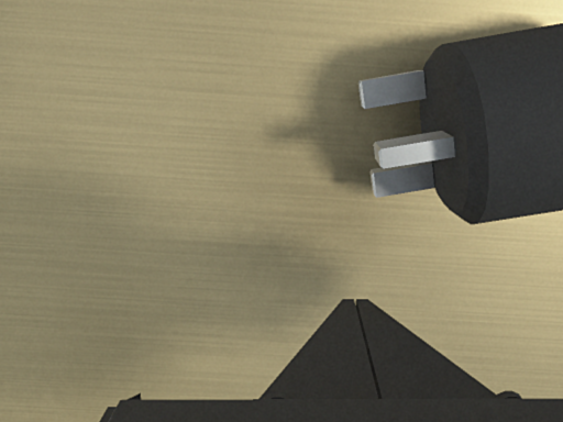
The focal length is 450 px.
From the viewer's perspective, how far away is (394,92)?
0.335 ft

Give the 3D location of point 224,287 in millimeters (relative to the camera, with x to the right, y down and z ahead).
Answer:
(-17, 22, 136)

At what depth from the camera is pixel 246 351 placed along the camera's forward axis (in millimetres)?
142

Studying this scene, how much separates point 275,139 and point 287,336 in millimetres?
61

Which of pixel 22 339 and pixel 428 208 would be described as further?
pixel 22 339

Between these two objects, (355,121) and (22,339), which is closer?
(355,121)

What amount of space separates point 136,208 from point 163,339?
0.139 ft

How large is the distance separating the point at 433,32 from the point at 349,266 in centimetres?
6.7

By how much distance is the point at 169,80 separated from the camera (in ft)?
0.384

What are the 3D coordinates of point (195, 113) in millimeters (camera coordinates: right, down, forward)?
(-23, -26, 119)

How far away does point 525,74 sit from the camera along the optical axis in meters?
0.077

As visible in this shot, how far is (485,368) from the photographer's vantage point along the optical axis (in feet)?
0.461

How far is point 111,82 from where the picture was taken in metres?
0.118

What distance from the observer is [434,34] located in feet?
0.359

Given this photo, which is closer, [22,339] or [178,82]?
[178,82]

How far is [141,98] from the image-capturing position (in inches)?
4.68

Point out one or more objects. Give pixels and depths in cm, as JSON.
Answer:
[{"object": "charger", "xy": [530, 120], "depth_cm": 7.6}]

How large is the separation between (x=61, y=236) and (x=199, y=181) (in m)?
0.044
